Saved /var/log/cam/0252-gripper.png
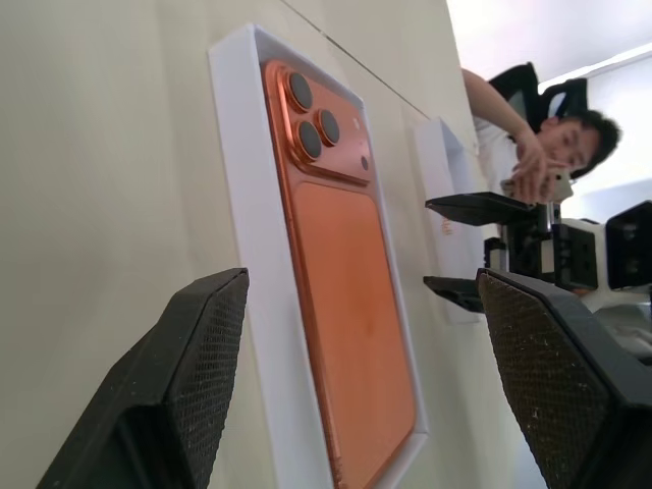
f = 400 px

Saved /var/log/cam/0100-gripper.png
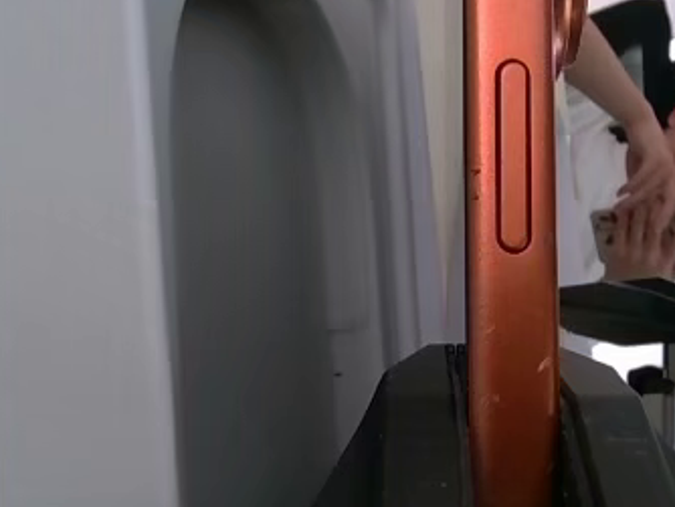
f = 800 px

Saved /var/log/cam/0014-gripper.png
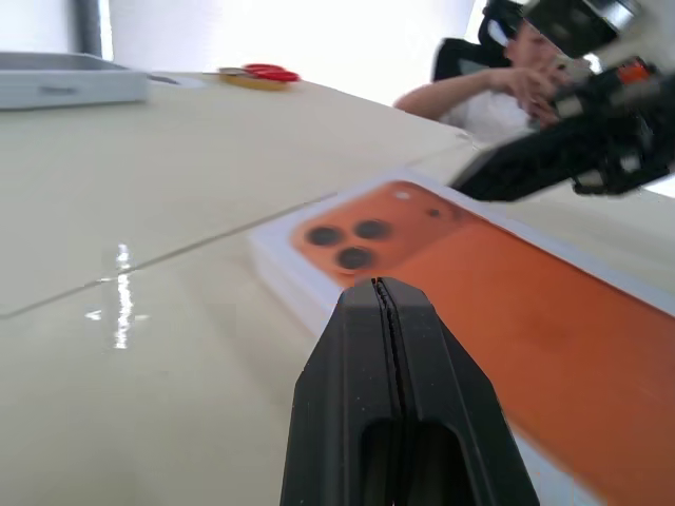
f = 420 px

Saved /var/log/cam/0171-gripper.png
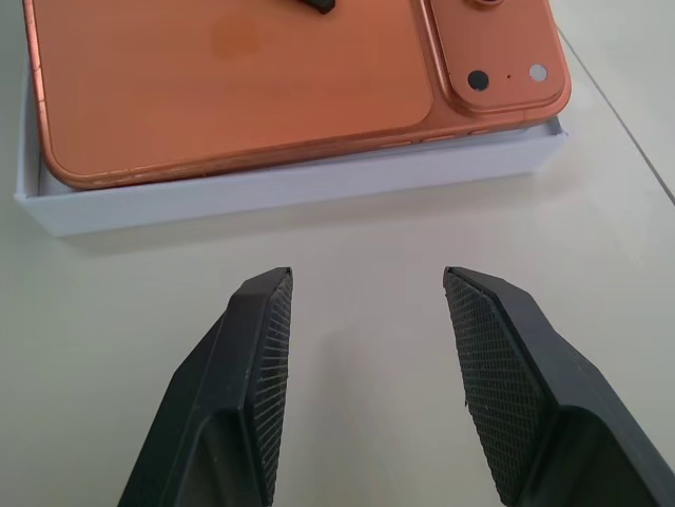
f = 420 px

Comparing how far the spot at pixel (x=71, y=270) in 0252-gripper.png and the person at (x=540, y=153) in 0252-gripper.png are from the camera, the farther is the person at (x=540, y=153) in 0252-gripper.png.
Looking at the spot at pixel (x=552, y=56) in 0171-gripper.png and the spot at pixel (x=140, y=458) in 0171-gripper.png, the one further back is the spot at pixel (x=552, y=56) in 0171-gripper.png.
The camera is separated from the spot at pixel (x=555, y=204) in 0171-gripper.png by 0.179m.
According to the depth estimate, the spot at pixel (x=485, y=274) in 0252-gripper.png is 0.102m from the camera.
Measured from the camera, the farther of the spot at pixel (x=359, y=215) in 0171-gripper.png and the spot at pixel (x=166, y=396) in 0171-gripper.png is the spot at pixel (x=359, y=215) in 0171-gripper.png.
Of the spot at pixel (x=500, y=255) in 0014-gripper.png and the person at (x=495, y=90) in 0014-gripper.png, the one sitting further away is the person at (x=495, y=90) in 0014-gripper.png.
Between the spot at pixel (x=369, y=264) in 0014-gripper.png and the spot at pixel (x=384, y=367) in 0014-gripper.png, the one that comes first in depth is the spot at pixel (x=384, y=367) in 0014-gripper.png.
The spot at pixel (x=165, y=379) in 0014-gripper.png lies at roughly 0.143m from the camera.
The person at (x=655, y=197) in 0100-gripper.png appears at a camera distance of 0.963m.
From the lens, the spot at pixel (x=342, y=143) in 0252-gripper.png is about 0.197m away.
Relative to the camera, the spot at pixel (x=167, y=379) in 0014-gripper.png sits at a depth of 0.143m.
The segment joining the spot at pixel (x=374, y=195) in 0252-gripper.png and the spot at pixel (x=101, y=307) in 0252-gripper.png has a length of 0.157m.
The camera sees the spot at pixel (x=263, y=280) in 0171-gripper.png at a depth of 0.087m.
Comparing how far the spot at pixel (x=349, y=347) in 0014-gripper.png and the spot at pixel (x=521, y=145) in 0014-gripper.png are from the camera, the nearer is the spot at pixel (x=349, y=347) in 0014-gripper.png.
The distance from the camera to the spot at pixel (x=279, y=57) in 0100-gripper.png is 0.142m.
